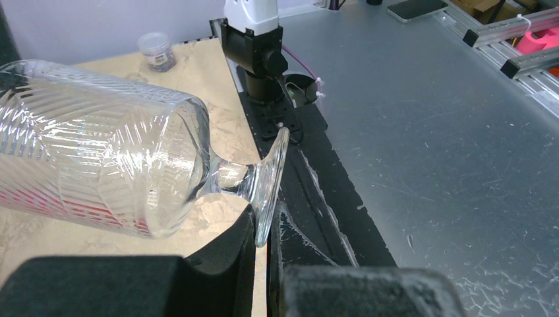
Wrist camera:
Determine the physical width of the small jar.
about 53mm
